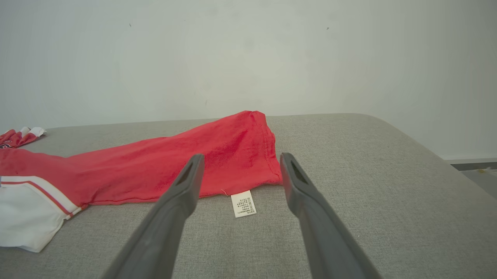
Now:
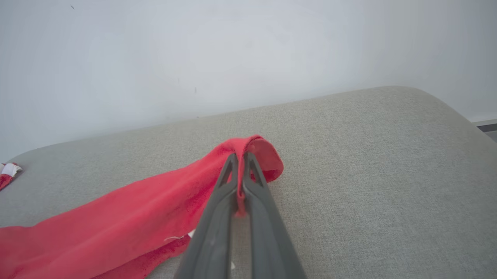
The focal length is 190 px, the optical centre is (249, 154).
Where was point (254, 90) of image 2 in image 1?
[254, 107]
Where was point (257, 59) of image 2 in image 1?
[260, 84]
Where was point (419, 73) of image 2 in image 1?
[379, 112]
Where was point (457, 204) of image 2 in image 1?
[390, 162]
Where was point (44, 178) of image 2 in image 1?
[71, 138]
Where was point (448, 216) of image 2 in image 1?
[383, 166]
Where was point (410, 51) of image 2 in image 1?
[371, 94]
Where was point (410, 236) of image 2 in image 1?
[357, 172]
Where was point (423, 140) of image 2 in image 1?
[372, 134]
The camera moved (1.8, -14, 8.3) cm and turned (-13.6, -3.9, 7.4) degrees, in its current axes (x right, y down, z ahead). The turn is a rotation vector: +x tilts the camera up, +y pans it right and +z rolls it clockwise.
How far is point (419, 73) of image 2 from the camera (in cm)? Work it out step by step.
In image 1: (379, 112)
Lens distortion: too large to triangulate
Estimated depth ≈ 47.8 cm
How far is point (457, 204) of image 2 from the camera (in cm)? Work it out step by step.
In image 1: (390, 162)
Lens distortion: too large to triangulate
Estimated depth ≈ 19.1 cm
